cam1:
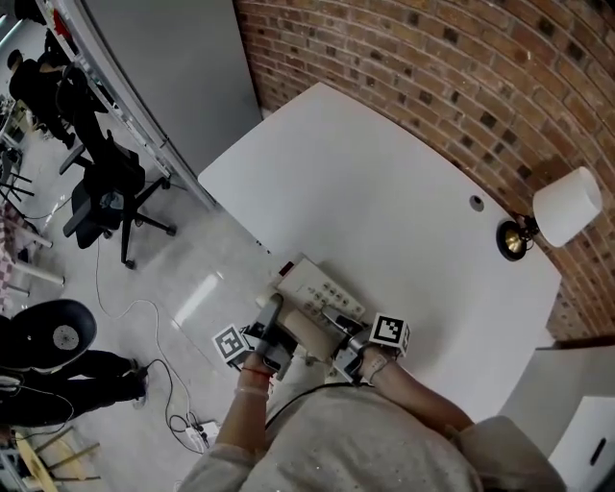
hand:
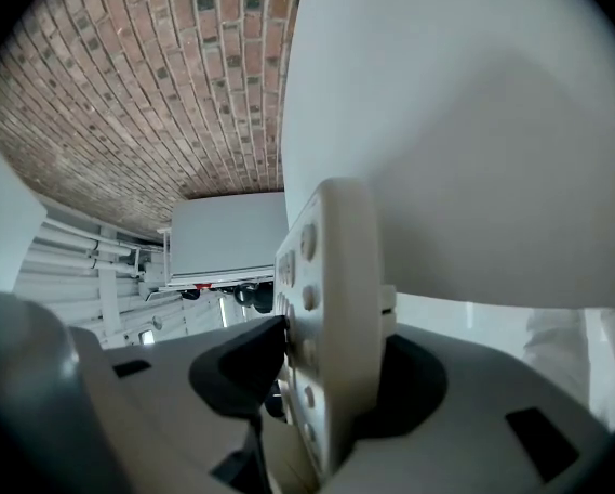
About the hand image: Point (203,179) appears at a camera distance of 33.5 in.
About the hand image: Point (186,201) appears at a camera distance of 36.4 in.
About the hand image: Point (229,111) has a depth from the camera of 18.3 in.
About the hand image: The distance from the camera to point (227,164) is 30.3 in.
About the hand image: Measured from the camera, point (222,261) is 36.1 in away.
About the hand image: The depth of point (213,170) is 31.2 in.
